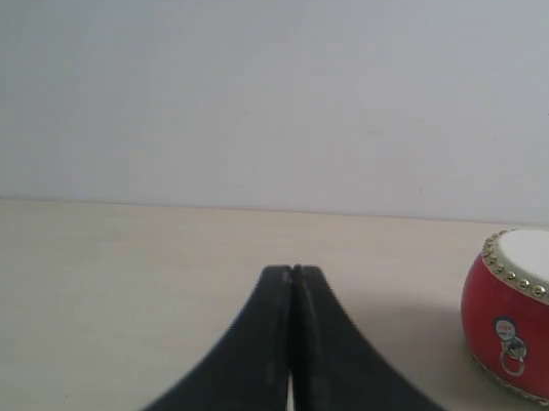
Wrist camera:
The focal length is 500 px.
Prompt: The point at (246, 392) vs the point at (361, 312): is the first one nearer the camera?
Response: yep

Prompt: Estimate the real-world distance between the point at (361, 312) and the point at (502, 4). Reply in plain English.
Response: About 15.9 inches.

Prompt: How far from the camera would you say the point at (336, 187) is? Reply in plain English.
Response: It's about 27.7 inches away.

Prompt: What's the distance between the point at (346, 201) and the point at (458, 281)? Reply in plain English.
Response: roughly 7.6 inches

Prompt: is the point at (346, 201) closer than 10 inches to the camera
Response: nope

